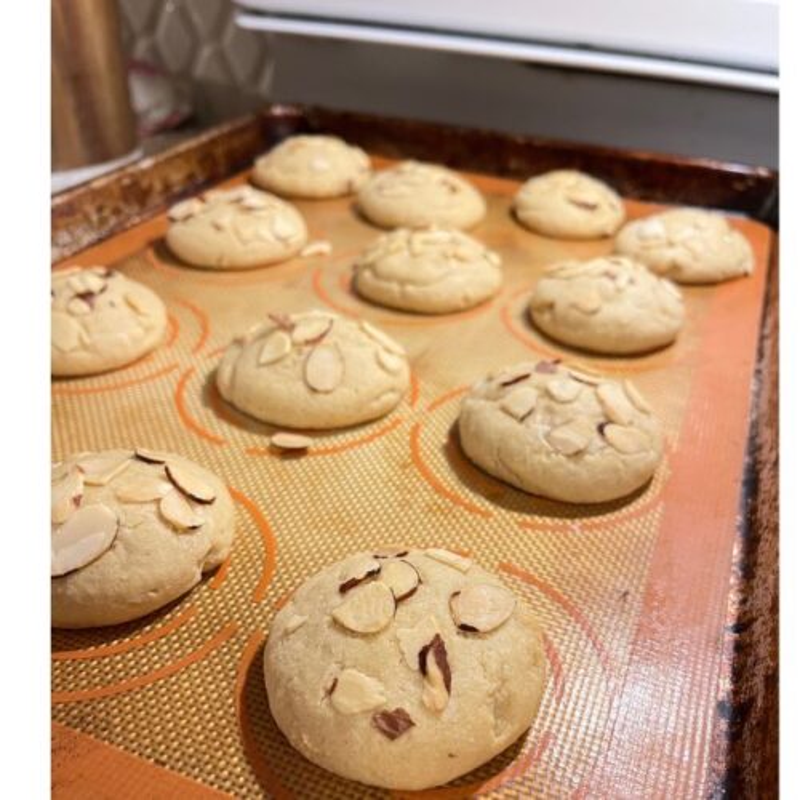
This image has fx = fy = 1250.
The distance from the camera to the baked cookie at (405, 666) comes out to 24.9 cm.
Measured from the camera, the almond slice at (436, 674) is 24.8 cm away.
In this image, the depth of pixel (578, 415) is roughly 32.4 cm.
